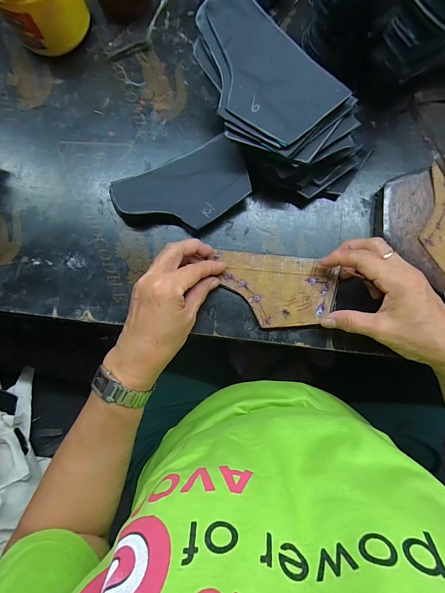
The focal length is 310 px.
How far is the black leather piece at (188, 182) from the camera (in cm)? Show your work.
Edges: (116, 211), (242, 154)
Actual size ~ 15.2 cm
Size in the image = sqrt((242 - 116)**2 + (211 - 154)**2) = 138 px
Distance = focal length * actual size / size in the image = 310 * 15.2 / 138 = 34.1 cm
